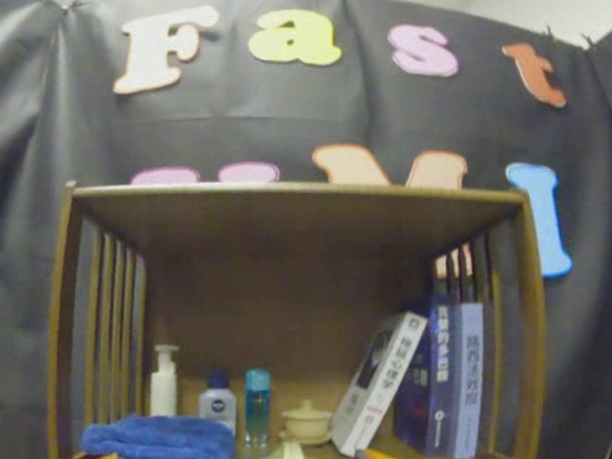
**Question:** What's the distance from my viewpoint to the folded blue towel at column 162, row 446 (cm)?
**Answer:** 41.3 centimeters.

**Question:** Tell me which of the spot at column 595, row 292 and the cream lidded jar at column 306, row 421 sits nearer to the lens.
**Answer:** The cream lidded jar at column 306, row 421.

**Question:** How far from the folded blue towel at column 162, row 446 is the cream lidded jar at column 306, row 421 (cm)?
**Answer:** 26.2 centimeters.

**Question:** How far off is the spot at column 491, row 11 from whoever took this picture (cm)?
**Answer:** 142.2 centimeters.

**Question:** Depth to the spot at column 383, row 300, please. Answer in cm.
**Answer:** 80.5 centimeters.

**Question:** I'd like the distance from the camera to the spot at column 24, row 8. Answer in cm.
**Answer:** 88.0 centimeters.

